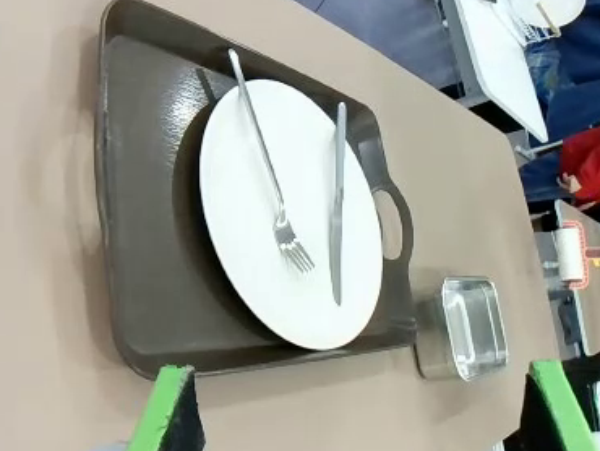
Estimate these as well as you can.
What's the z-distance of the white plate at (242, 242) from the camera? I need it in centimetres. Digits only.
47.9

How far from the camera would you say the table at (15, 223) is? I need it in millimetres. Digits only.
340

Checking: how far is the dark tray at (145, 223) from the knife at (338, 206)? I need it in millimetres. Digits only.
230

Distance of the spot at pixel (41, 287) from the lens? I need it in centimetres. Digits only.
34.3

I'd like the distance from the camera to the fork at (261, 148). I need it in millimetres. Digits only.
521

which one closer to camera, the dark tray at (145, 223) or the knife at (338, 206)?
dark tray

